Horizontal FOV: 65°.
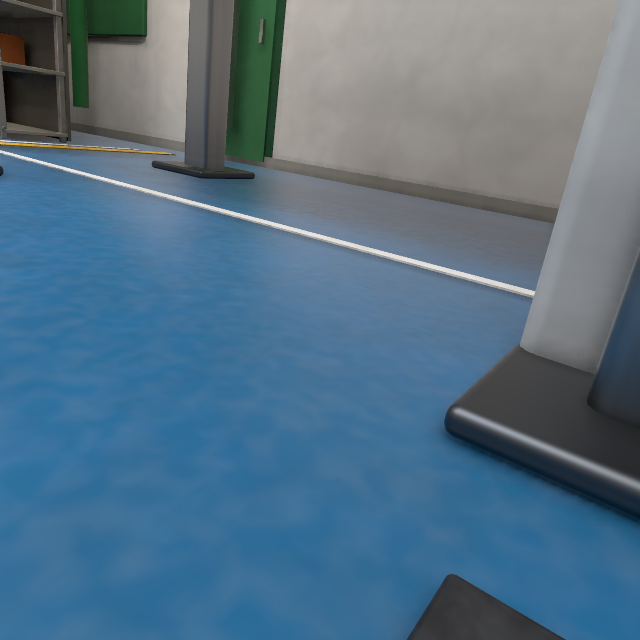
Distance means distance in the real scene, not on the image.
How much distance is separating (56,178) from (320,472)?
8.049ft

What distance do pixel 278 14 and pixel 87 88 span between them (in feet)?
9.38

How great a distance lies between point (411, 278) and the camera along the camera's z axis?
1514mm

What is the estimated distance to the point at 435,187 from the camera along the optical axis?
3897 millimetres

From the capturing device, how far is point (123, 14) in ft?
17.95

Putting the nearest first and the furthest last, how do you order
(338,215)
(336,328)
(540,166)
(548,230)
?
(336,328) < (338,215) < (548,230) < (540,166)

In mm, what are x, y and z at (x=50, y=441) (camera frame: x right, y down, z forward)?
(-310, 140, 581)

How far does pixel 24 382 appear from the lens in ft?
2.27

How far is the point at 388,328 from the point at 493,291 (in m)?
0.56

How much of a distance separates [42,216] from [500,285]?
1.49 meters

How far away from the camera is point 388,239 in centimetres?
207.8

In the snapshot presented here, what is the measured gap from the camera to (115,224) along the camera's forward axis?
1.69m

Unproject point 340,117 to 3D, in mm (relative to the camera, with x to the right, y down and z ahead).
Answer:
(174, -1714, 4267)

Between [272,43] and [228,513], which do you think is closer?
[228,513]

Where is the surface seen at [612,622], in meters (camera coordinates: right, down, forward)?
(0.259, 0.268, 0.446)

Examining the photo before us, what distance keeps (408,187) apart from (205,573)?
3.89 metres

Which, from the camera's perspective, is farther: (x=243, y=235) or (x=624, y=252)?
(x=243, y=235)

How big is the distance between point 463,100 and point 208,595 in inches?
153.06

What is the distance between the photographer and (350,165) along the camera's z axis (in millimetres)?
4309

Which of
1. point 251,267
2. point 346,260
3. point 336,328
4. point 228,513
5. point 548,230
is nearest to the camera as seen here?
point 228,513

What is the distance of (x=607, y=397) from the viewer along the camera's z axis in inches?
27.77

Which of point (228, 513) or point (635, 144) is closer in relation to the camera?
point (228, 513)

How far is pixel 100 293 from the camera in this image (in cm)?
105.5
